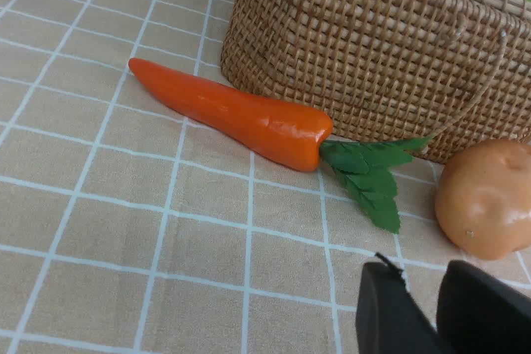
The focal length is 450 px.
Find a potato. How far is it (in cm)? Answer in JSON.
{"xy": [494, 197], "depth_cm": 27.1}
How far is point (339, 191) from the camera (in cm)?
31.9
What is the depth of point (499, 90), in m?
0.300
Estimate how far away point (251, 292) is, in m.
0.235
